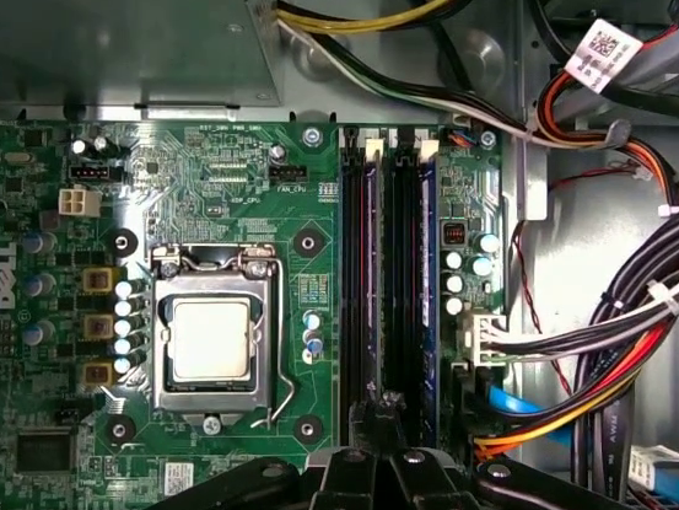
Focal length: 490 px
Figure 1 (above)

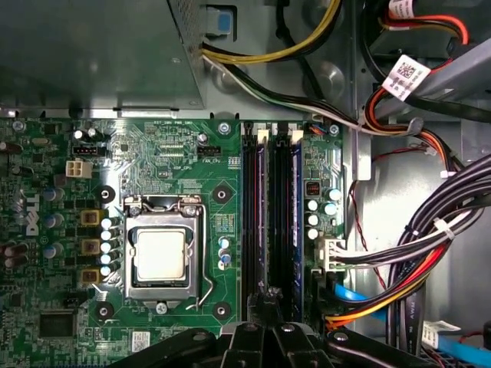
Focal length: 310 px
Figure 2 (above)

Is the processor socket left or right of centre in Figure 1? left
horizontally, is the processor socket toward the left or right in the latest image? left
